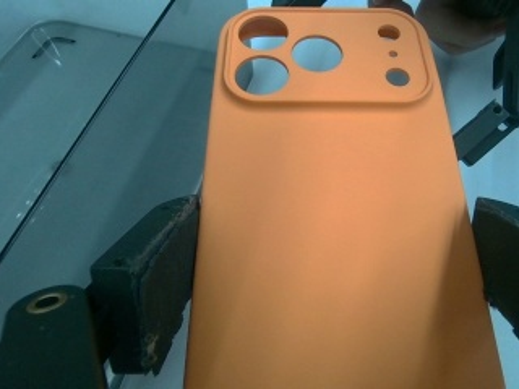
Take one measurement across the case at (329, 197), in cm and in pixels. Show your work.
Real size ≈ 6.8 cm
Opposite edges: (201, 197), (464, 197)
Size in the image = 464 - 201 = 263 px
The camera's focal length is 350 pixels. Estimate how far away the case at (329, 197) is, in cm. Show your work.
Depth = focal length · real size / size in the image = 350 · 6.8 / 263 = 9.0 cm
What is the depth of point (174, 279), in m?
0.073
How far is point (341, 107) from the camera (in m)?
0.102
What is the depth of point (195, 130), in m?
0.213
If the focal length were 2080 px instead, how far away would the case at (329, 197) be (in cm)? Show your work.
Depth = focal length · real size / size in the image = 2080 · 6.8 / 263 = 53.8 cm
